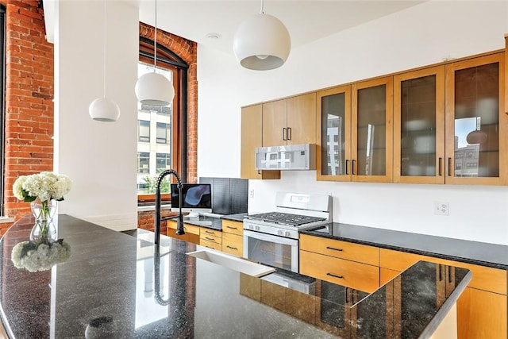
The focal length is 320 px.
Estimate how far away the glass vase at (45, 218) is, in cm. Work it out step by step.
Opposite edges: (37, 200), (36, 241)
Actual size ≈ 28.0 cm
Size in pixels = √((37 - 36)² + (241 - 200)²) = 41 px
Distance from the camera = focal length · actual size / size in pixels = 320 · 28.0 / 41 = 218.5 cm
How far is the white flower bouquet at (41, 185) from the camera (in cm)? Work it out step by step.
Opposite edges: (12, 187), (71, 187)
Actual size ≈ 39.4 cm
Size in pixels = 71 - 12 = 59 px
Distance from the camera = focal length · actual size / size in pixels = 320 · 39.4 / 59 = 213.7 cm
